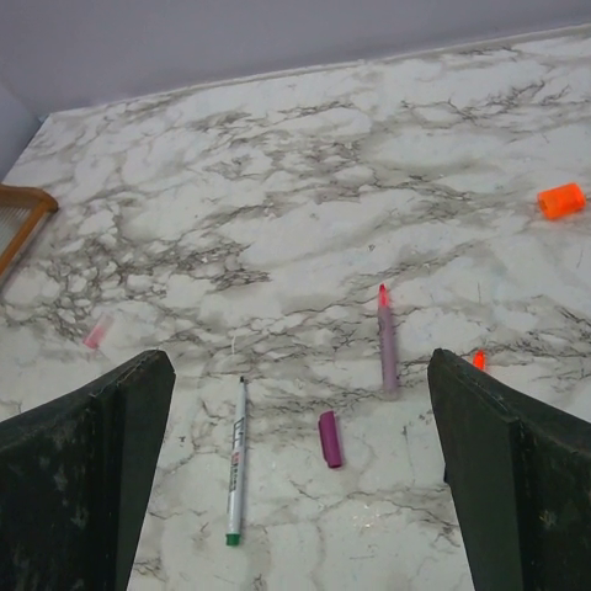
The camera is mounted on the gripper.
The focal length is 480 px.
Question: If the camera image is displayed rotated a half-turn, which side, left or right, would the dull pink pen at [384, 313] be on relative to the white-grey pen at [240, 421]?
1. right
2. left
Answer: 2

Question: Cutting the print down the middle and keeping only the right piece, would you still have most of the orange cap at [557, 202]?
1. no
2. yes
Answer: 2

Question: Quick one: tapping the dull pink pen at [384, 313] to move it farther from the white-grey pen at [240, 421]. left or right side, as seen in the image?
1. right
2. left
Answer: 2

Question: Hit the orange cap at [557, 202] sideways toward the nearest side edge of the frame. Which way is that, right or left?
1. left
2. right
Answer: 2

